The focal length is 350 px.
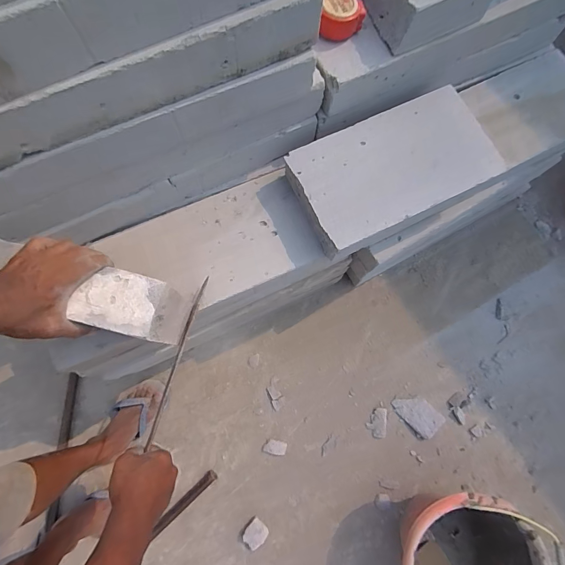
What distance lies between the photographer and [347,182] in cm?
61.0

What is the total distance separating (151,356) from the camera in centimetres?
76.2

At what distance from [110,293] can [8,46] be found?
25.9cm

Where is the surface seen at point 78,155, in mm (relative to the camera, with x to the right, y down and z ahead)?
(-272, -169, 467)

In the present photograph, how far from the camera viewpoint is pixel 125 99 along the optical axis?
423mm

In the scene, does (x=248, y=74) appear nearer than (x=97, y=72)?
No

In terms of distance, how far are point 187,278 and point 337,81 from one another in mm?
419

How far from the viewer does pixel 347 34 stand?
576 millimetres

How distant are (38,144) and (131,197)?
0.578ft

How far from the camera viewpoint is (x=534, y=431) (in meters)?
0.958

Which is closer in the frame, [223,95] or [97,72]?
[97,72]

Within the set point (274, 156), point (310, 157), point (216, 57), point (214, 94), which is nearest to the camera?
point (216, 57)

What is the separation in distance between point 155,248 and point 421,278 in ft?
2.471

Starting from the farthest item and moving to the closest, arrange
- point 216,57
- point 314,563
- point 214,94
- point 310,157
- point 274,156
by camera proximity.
1. point 314,563
2. point 274,156
3. point 310,157
4. point 214,94
5. point 216,57

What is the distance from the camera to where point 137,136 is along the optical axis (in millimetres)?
479

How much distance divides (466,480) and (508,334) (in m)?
0.418

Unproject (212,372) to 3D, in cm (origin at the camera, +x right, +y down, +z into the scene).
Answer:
(-19.1, 24.8, 96.2)

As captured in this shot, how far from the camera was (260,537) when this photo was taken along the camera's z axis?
867mm

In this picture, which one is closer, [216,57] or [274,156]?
[216,57]

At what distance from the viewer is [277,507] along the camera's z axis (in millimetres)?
896

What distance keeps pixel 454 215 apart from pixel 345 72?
1.260 ft

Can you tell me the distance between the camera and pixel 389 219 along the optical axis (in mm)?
593

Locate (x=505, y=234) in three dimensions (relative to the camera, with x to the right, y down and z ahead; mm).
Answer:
(683, -148, 1076)
